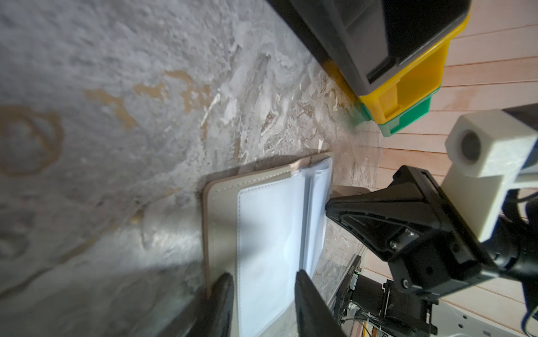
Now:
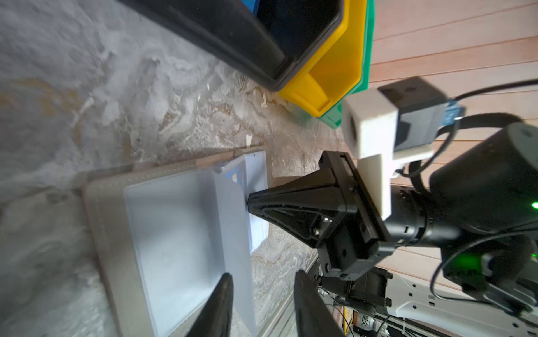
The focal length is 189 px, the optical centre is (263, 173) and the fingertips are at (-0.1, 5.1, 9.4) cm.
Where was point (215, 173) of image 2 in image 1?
[305, 177]
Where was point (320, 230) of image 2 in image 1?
[400, 244]
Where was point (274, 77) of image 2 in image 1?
[369, 80]
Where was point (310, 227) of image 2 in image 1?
[387, 239]
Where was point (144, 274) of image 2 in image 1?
[240, 284]
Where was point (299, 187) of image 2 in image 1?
[384, 198]
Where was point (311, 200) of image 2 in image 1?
[398, 213]
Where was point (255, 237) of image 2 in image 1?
[319, 245]
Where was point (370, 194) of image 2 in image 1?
[461, 215]
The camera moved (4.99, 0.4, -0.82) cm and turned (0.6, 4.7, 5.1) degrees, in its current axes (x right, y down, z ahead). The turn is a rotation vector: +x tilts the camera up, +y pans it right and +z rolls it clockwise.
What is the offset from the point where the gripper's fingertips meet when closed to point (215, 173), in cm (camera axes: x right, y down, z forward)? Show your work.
Same point in image 1: (305, 177)
Lens distortion: small
With the camera's turn undone = (305, 177) rotated by (-0.6, -4.7, -5.1) degrees = (289, 176)
Shift in x = 289 - 215 = 74 px
Pixels from centre = 289 - 263 = 26 px
Depth = (focal length · move right - pixels from centre · move ahead) / shift = (189 · 4.99 - 26 · (-0.82)) / 74 = (943.11 - (-21.32)) / 74 = 964.43 / 74 = 13.0 cm
Right of the camera = (x - centre x) · depth / focal length = (215 - 263) · 13.0 / 189 = -3.3 cm
Down from the camera = (y - centre y) · depth / focal length = (173 - 173) · 13.0 / 189 = 0.0 cm
Offset = (right, down, depth) - fingertips = (-3.3, 0.0, 13.0) - (-0.1, 5.1, 9.4) = (-3.2, -5.1, 3.6) cm
Between the fingers? no
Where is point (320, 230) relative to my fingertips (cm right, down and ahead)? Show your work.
Same point in image 1: (400, 244)
Lens distortion: small
With the camera's turn undone = (400, 244) rotated by (-0.6, -4.7, -5.1) degrees = (383, 231)
Shift in x = 383 - 320 = 63 px
Pixels from centre = 383 - 263 = 120 px
Depth = (focal length · move right - pixels from centre · move ahead) / shift = (189 · 4.99 - 120 · (-0.82)) / 63 = (943.11 - (-98.4)) / 63 = 1041.51 / 63 = 16.5 cm
Right of the camera ≈ 5.0 cm
Down from the camera ≈ 4.6 cm
Offset = (right, down, depth) - fingertips = (5.0, 4.6, 16.5) - (-0.1, 5.1, 9.4) = (5.1, -0.5, 7.1) cm
Between the fingers? no
